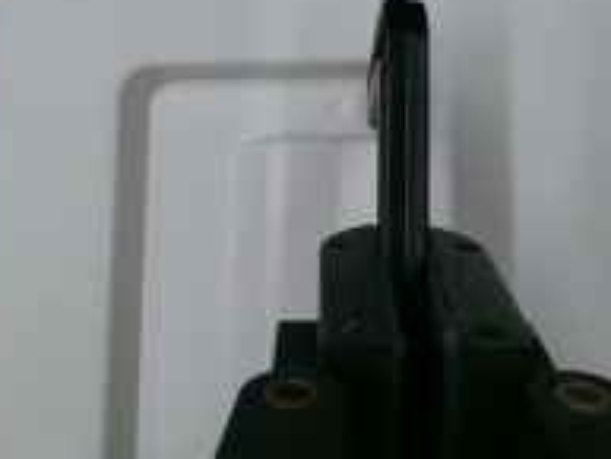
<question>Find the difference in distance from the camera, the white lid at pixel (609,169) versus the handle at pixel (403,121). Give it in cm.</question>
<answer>around 3.3 centimeters</answer>
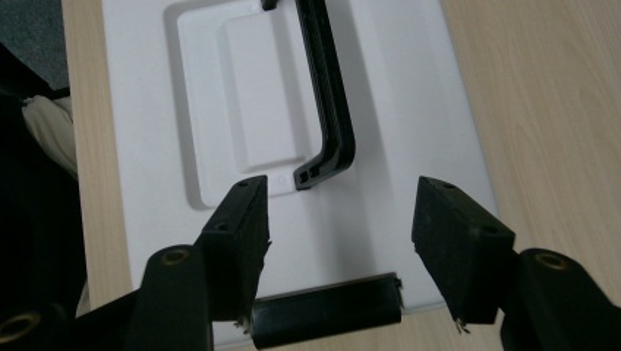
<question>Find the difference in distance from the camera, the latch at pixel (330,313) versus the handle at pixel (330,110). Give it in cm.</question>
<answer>around 2.1 centimeters</answer>
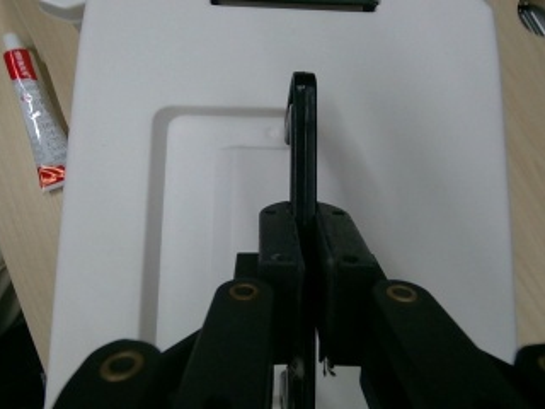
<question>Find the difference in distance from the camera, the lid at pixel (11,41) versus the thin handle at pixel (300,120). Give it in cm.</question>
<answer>around 19.9 centimeters</answer>
